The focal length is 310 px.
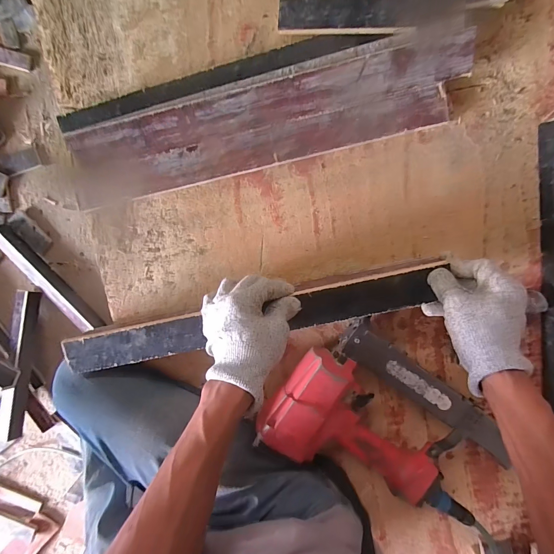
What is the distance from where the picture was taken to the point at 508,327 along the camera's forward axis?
0.979 feet

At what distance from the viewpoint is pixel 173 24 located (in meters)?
0.40

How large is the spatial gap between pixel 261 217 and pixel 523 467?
1.276ft

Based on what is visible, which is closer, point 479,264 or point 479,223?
point 479,264

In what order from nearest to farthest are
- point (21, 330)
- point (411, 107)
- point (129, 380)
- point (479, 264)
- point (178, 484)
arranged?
point (178, 484) → point (479, 264) → point (411, 107) → point (129, 380) → point (21, 330)

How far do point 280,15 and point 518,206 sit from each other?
400 mm

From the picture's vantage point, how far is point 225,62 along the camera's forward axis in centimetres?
40.3

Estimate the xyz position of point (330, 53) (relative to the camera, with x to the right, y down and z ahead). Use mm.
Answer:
(67, -276, 380)

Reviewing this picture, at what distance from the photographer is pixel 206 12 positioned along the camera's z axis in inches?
15.64

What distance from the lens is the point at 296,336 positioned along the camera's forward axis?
46.1 cm

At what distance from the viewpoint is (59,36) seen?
42.0 centimetres

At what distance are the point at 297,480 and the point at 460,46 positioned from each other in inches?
22.14

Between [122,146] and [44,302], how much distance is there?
1067mm

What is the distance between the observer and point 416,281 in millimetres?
379

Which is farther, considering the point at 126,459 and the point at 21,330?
the point at 21,330

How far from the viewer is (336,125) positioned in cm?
39.8

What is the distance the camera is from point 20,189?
1100mm

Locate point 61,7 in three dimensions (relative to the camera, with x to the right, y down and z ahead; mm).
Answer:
(-289, -363, 415)

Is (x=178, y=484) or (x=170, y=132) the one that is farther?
(x=170, y=132)

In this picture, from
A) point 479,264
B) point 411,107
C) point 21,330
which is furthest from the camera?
point 21,330

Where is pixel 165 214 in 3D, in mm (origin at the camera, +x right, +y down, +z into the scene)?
(-161, -90, 444)

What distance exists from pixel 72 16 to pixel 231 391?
20.91 inches

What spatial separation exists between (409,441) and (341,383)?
190mm
